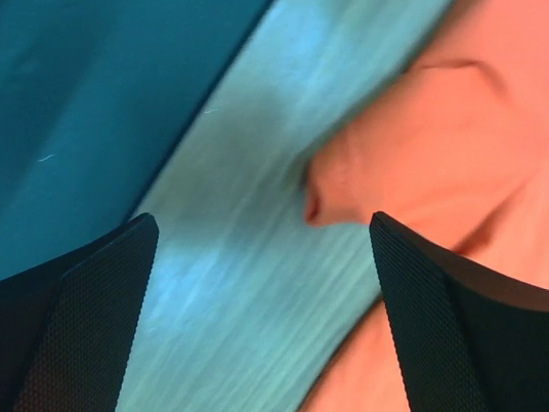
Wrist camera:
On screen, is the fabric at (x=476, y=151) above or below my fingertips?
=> above
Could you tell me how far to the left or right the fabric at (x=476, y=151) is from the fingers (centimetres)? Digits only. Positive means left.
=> -9.7
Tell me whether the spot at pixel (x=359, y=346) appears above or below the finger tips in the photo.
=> below
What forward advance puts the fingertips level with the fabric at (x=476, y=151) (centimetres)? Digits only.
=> 4.2
